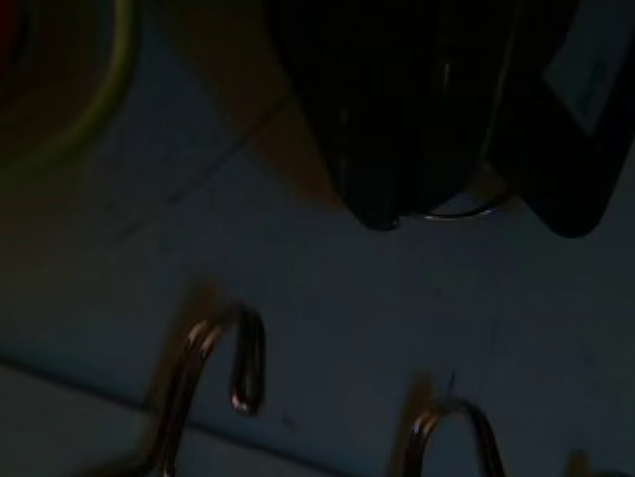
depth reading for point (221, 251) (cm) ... 11.0
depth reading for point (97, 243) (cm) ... 10.1
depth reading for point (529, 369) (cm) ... 13.9
